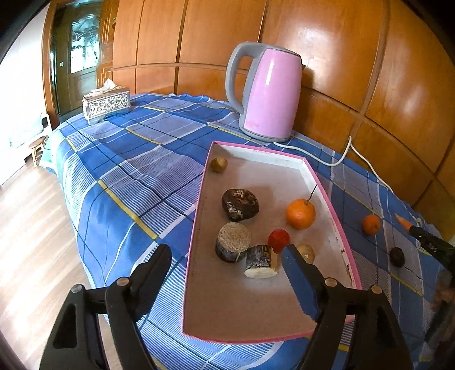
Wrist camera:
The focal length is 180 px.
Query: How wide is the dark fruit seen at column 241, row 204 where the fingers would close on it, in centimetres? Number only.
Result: 4.5
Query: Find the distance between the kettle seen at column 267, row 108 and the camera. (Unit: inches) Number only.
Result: 14.2
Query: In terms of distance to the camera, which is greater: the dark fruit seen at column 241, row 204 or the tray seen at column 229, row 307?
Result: dark fruit
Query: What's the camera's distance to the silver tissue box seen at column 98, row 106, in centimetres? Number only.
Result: 39.6
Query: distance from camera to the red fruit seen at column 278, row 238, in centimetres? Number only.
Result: 18.3
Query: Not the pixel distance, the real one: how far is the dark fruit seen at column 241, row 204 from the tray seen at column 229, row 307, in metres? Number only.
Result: 0.118
